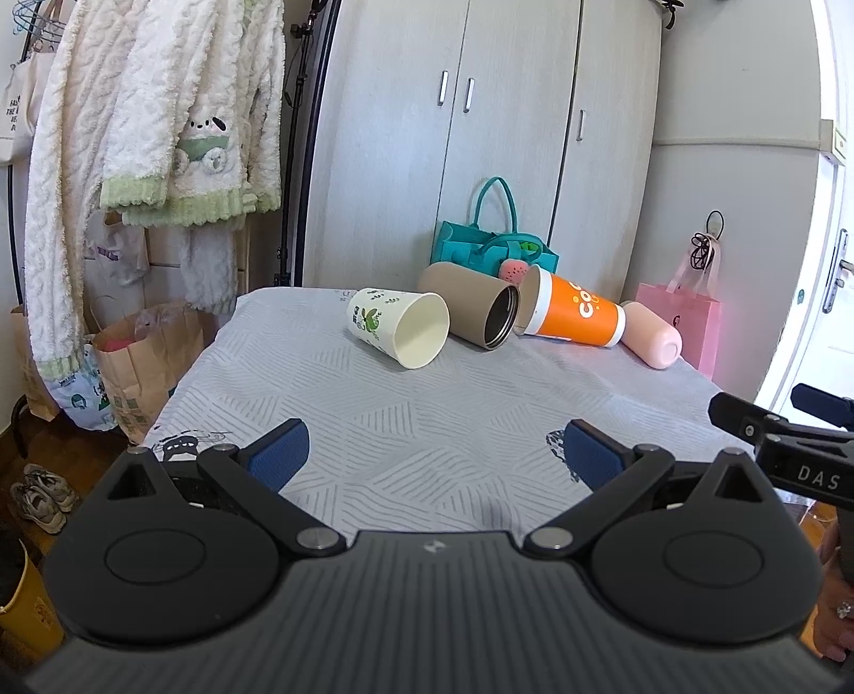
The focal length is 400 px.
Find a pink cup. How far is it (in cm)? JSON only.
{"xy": [654, 334], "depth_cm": 44.6}
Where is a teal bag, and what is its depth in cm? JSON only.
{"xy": [494, 251], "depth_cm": 88.8}
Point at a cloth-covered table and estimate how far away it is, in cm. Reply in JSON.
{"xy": [406, 427], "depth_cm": 27.5}
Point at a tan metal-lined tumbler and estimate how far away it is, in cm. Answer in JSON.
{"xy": [470, 305], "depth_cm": 40.4}
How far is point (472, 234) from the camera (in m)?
1.004
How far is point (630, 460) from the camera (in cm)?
9.2
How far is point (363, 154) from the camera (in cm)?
90.7
